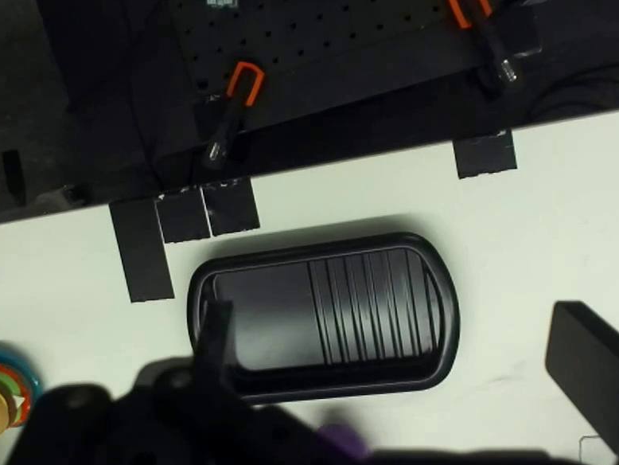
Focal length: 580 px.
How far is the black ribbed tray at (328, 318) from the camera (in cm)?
56.9
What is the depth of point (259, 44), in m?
0.52
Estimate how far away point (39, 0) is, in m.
0.56
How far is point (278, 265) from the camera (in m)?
0.57
